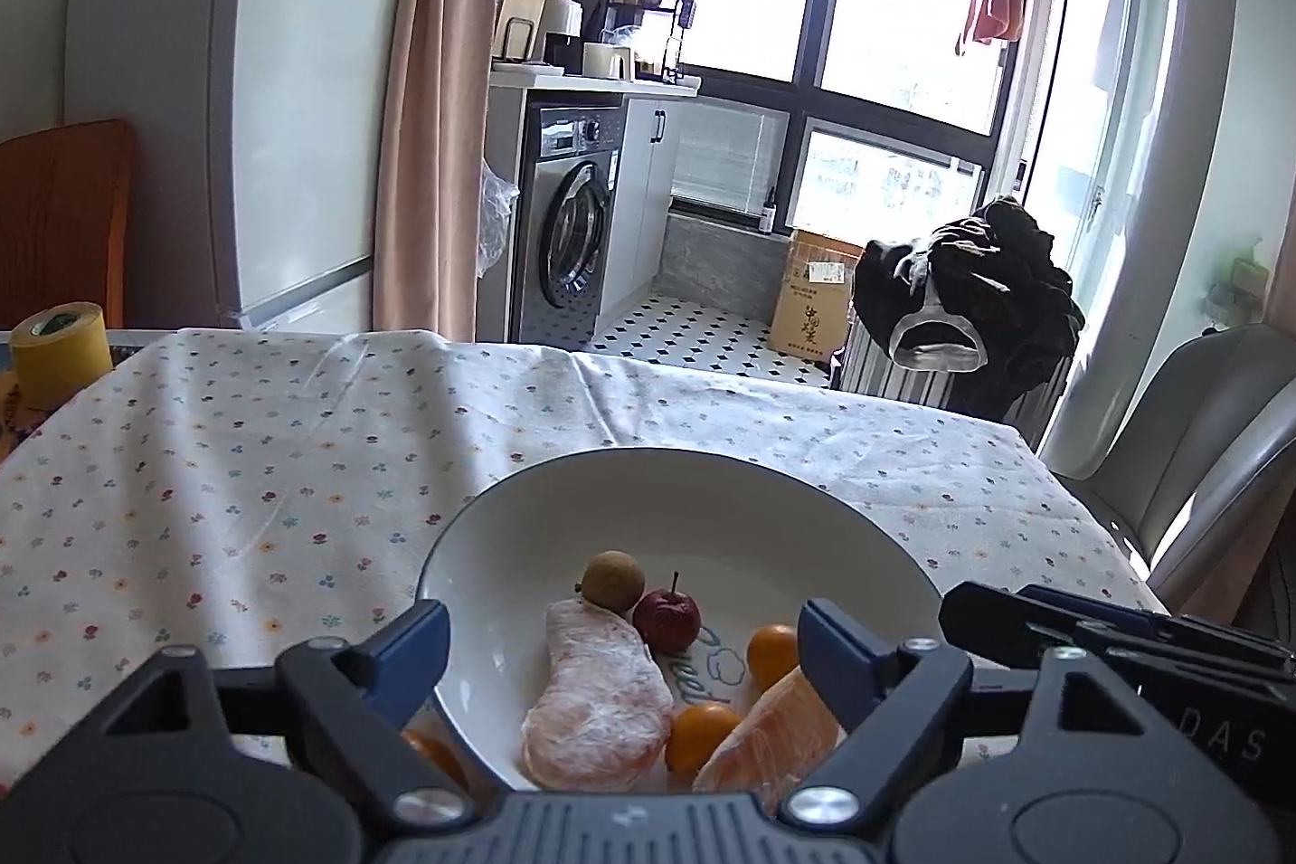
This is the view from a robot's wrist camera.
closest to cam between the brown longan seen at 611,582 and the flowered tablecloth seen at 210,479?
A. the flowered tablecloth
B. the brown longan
B. the brown longan
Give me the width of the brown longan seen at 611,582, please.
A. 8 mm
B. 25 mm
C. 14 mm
B. 25 mm
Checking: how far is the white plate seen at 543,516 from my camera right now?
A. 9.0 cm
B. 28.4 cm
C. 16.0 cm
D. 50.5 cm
B. 28.4 cm
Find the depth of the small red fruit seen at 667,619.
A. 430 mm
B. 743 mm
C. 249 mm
C. 249 mm
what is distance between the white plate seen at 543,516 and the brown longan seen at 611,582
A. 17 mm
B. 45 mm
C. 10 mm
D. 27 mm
B. 45 mm
